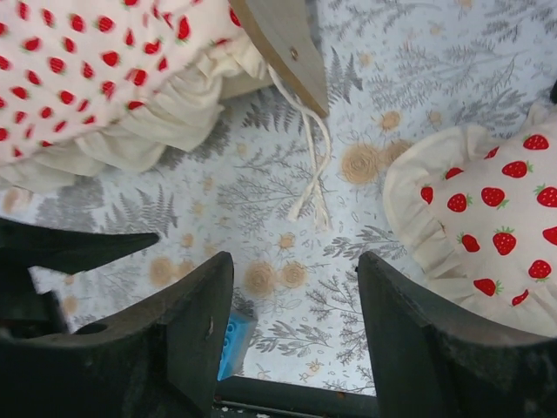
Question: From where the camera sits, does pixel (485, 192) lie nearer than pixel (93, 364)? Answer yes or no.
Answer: No

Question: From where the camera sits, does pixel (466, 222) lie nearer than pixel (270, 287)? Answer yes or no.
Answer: Yes

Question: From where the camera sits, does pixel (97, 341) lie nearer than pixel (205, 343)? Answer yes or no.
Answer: Yes

